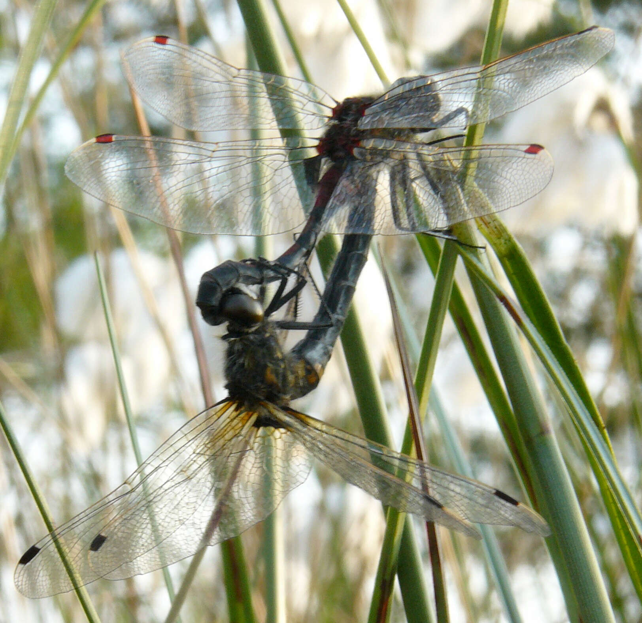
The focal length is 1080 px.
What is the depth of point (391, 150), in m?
0.119
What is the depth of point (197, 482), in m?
0.121
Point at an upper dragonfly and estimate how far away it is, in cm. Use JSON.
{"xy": [327, 138], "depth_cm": 12.2}
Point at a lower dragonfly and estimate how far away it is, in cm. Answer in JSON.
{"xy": [253, 451], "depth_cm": 12.1}
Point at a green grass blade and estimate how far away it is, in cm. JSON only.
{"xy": [544, 452], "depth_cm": 10.1}
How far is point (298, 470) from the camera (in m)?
0.120
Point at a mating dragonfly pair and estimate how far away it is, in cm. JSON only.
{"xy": [267, 198], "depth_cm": 12.5}
